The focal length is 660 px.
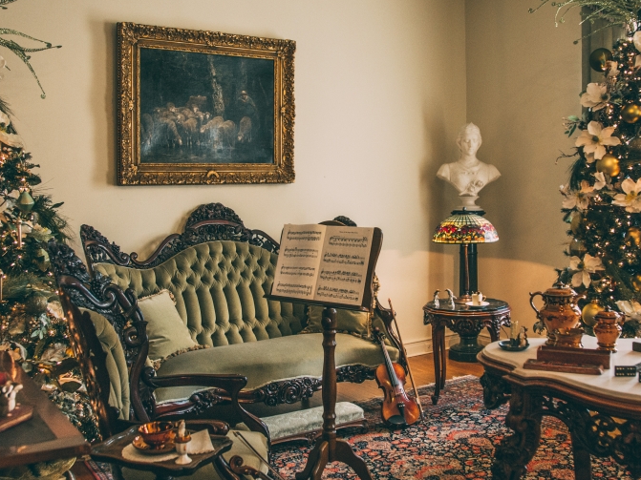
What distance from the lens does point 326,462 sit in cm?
314

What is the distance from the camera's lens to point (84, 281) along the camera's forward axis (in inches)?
152

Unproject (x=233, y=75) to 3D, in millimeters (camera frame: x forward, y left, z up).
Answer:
(4912, 645, 1225)

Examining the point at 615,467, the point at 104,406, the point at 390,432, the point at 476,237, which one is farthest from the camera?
the point at 476,237

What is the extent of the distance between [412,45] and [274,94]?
59.1 inches

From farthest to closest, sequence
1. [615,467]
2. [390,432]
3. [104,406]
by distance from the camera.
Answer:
[390,432]
[615,467]
[104,406]

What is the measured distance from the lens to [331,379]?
3.05 meters

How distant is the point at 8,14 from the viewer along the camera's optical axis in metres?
4.10

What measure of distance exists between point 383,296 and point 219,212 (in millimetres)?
1681

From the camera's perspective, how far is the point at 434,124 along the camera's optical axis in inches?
236

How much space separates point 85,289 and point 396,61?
143 inches

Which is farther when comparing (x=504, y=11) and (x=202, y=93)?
(x=504, y=11)

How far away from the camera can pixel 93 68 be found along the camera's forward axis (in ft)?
14.4

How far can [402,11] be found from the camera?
5740mm

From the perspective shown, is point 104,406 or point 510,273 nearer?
point 104,406

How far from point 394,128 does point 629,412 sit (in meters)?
3.87

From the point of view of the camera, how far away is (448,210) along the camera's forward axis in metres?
6.09

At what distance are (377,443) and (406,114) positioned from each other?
3022 mm

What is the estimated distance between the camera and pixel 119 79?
4433 mm

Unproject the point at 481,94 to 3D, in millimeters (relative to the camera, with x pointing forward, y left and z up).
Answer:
(5972, -1477, 1328)

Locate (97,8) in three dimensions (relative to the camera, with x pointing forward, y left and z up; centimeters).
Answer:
(439, 148, 154)

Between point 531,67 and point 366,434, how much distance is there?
335cm

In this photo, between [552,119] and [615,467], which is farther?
[552,119]
